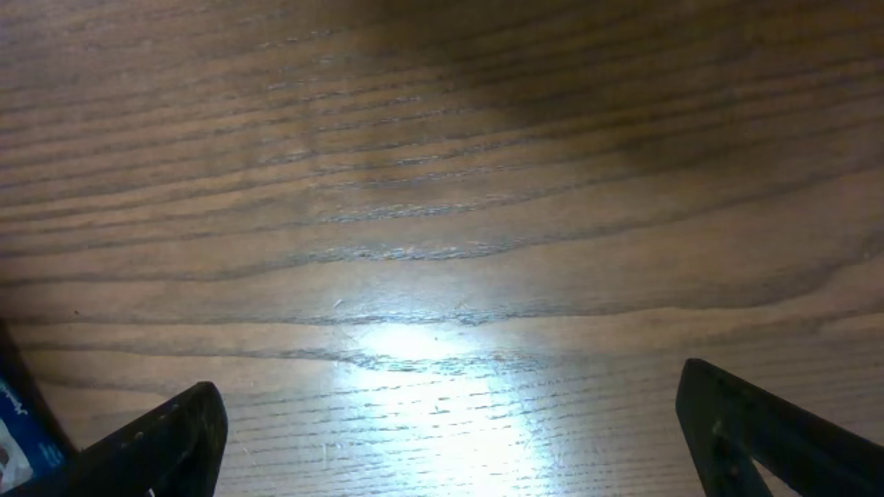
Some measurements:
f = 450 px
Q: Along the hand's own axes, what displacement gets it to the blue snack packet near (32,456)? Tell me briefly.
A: Shift 16.8 cm left, 8.5 cm down and 5.9 cm forward.
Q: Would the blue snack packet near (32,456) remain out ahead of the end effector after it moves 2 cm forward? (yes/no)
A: Yes.
